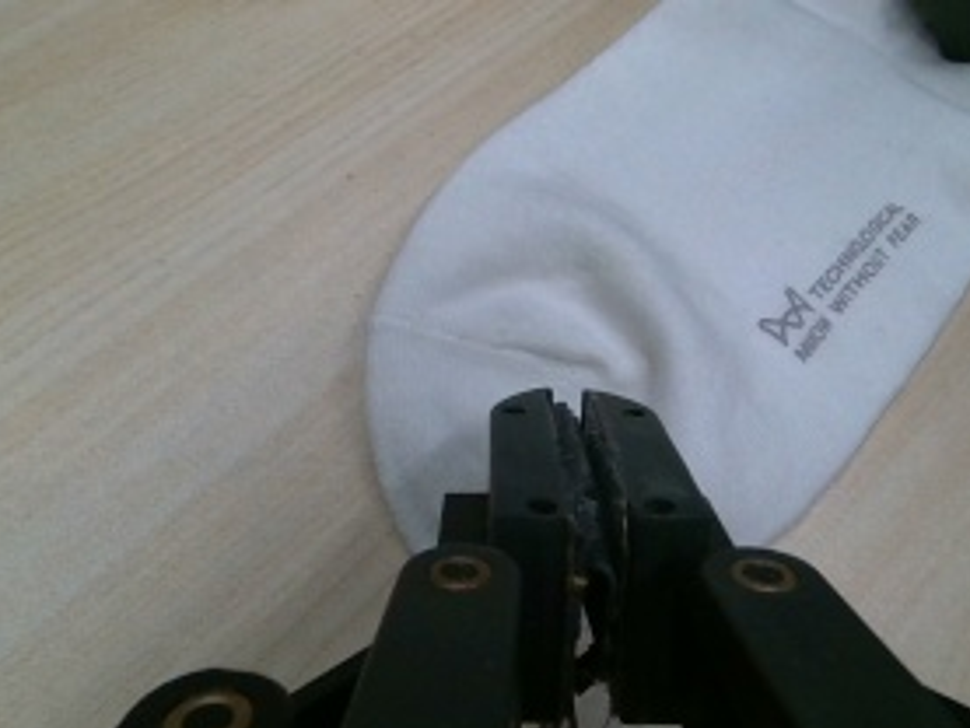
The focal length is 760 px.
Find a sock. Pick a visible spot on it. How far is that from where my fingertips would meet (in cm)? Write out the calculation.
Where the fingertips would meet: pixel (573, 463), depth ≈ 11.2 cm
Sock: pixel (702, 246), depth ≈ 13.4 cm
Ahead = object depth - fingertip depth = 13.4 - 11.2 = 2.2 cm
Right of the fingertips ≈ 2.5 cm
Down from the fingertips ≈ -3.7 cm
Distance = √(ahead² + right² + down²) = √(2.2² + 2.5² + (-3.7)²) = 5.0 cm
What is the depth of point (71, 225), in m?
0.12
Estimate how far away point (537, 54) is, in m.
0.15
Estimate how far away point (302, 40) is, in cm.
14.1
